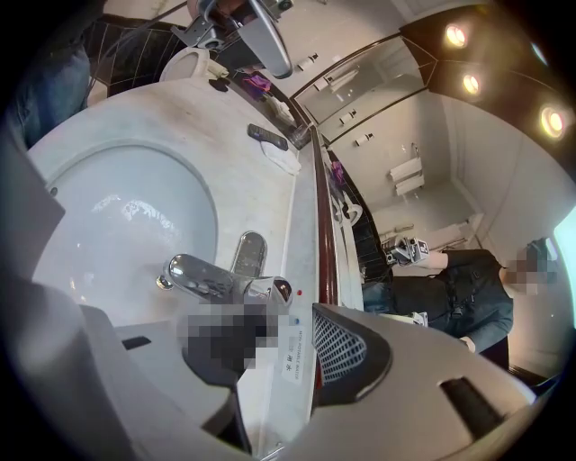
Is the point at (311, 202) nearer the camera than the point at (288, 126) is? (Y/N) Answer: Y
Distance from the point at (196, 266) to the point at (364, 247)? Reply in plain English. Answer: From the point at (364, 247) to the point at (196, 266) it is 75.4 in.
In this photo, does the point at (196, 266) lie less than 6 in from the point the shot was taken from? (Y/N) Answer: Y
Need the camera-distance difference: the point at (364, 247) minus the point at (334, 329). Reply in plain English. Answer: The distance from the camera to the point at (364, 247) exceeds that to the point at (334, 329) by 63.4 in.
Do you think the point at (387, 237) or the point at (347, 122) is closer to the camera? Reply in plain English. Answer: Weighing the point at (387, 237) against the point at (347, 122) for camera distance, the nearer is the point at (347, 122).
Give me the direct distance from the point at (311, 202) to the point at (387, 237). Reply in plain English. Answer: The direct distance between the point at (311, 202) and the point at (387, 237) works out to 63.1 in.
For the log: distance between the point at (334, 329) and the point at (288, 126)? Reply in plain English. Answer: The distance of the point at (334, 329) from the point at (288, 126) is about 40.6 in.
